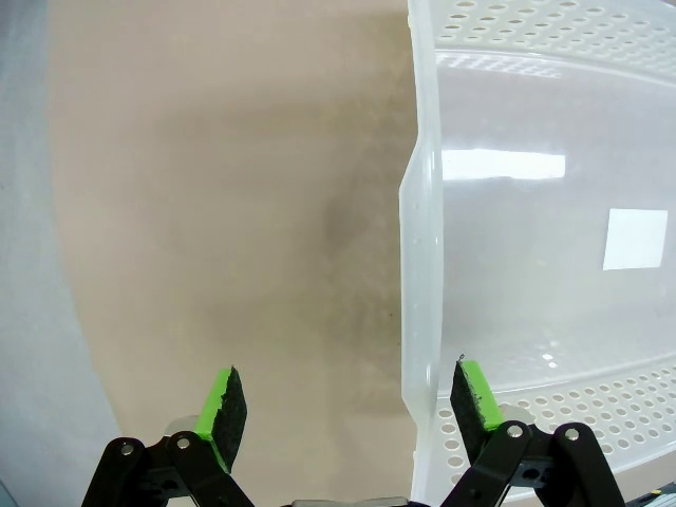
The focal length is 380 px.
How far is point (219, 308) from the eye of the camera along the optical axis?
0.203m

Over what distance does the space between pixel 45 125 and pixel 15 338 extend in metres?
0.179

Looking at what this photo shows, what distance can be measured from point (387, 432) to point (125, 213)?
20.1 cm

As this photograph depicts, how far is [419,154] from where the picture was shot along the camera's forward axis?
0.333ft

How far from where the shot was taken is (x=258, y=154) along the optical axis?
178 millimetres

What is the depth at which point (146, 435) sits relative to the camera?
0.786 feet

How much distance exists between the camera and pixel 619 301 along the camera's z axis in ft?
0.604

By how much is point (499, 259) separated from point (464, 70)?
0.095m

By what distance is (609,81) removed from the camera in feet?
0.492

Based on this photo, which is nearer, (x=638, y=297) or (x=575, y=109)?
(x=575, y=109)

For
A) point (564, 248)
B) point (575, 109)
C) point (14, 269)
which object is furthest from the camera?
point (14, 269)

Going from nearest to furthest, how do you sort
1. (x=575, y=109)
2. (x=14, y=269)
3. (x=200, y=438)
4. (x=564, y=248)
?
(x=200, y=438) → (x=575, y=109) → (x=564, y=248) → (x=14, y=269)

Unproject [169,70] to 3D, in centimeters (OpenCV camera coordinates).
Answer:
(-8.6, -9.7, 16.7)

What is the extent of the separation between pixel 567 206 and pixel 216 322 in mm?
200

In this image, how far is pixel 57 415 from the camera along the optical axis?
0.250 metres

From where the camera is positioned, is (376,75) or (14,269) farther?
(14,269)

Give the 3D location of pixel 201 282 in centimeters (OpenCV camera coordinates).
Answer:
(-7.4, 1.3, 19.9)

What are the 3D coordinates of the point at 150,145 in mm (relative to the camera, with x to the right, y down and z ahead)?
(-98, -60, 179)

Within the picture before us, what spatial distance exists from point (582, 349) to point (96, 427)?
0.357 m

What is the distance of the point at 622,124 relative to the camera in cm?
15.6

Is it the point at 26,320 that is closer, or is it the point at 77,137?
the point at 77,137

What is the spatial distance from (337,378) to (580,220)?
160 millimetres

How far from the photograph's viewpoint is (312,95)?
0.168m
